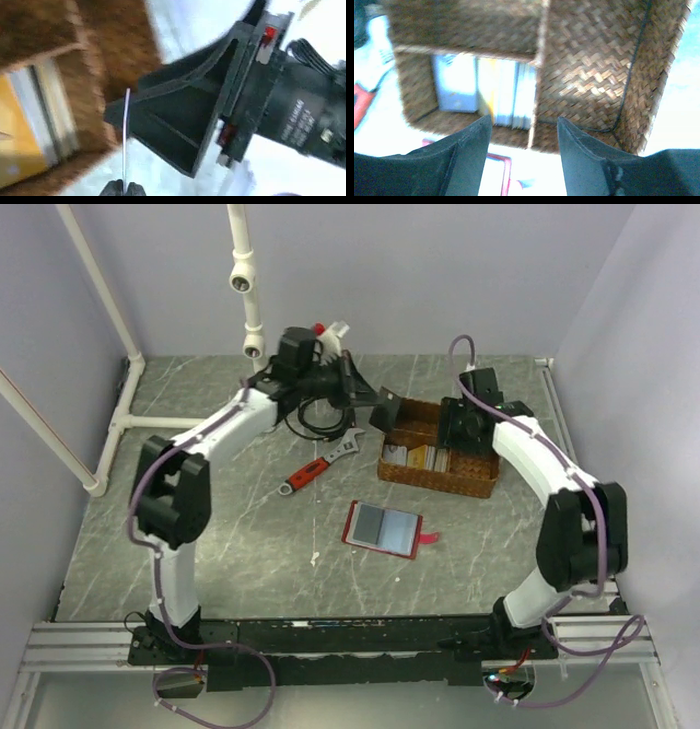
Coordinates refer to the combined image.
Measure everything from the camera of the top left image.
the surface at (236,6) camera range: 0.655 m
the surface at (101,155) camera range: 0.354 m
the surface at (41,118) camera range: 0.346 m
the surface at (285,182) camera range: 0.802 m
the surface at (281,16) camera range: 0.257 m
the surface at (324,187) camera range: 0.770 m
